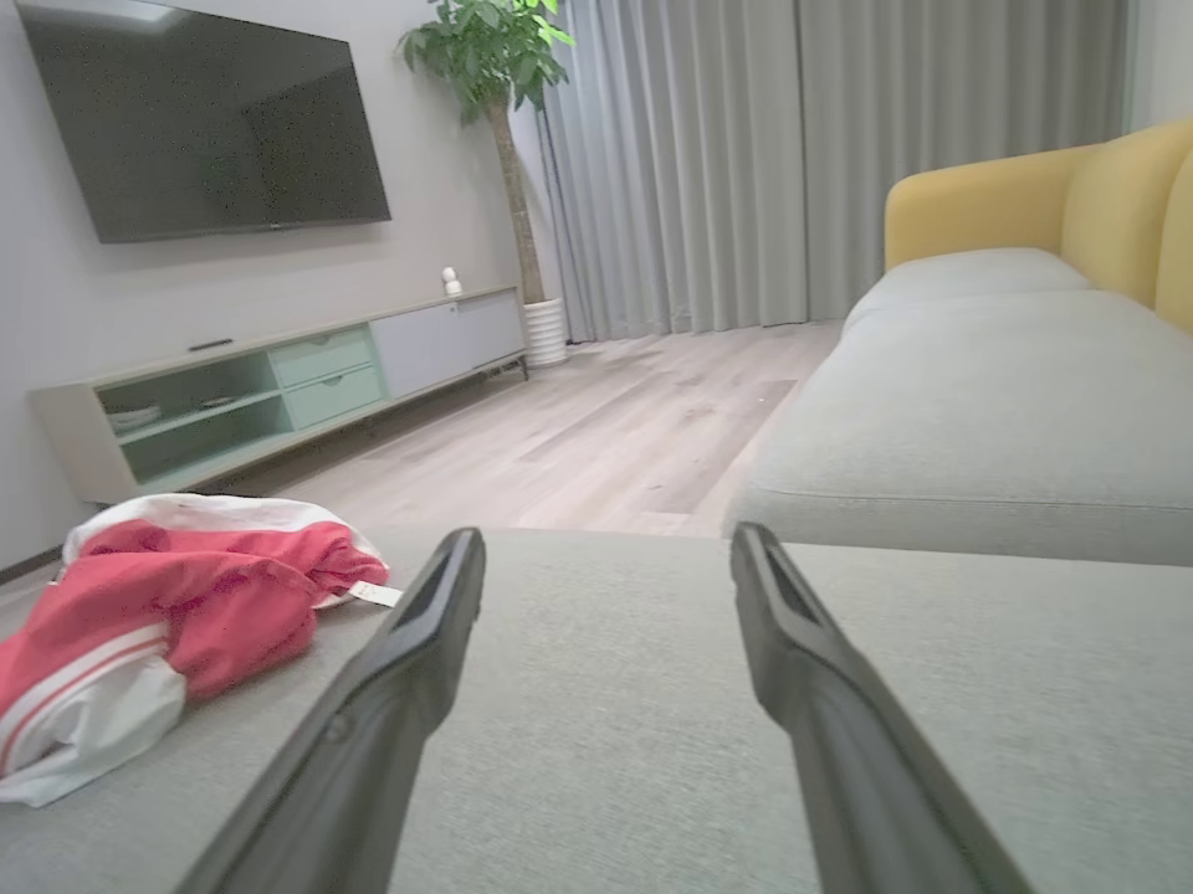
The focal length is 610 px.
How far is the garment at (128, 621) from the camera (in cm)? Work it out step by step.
Real size ≈ 13.1 cm
Endpoints: (73, 530), (183, 710)
Apparent size = √((183 - 73)² + (710 - 530)²) = 211 px
Depth = focal length × real size / apparent size = 610 × 13.1 / 211 = 37.9 cm
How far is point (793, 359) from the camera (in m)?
2.765
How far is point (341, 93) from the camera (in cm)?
255.7
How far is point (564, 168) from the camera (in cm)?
393.4
